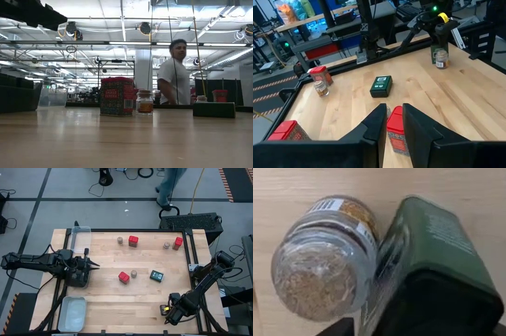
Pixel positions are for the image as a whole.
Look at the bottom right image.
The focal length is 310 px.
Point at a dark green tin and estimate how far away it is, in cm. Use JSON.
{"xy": [431, 317], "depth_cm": 8.9}
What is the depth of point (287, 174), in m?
0.149
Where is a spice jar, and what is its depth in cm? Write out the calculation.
Position in the image: (325, 274)
Opposite edges: (282, 241), (374, 274)
Size in the image = √((374 − 282)² + (274 − 241)²) = 98 px
True size ≈ 3.6 cm
Distance = focal length × true size / size in the image = 310 × 3.6 / 98 = 11.4 cm
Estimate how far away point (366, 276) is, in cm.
11.5
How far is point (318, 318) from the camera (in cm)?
11.7
